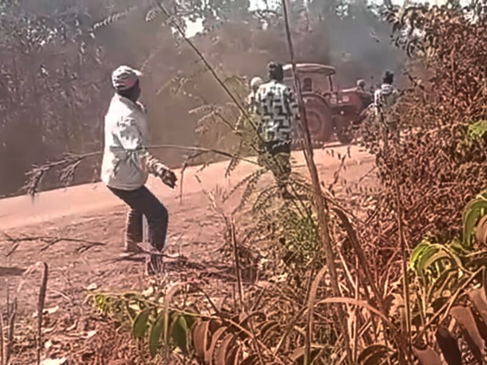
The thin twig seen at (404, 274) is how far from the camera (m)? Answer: 4.31
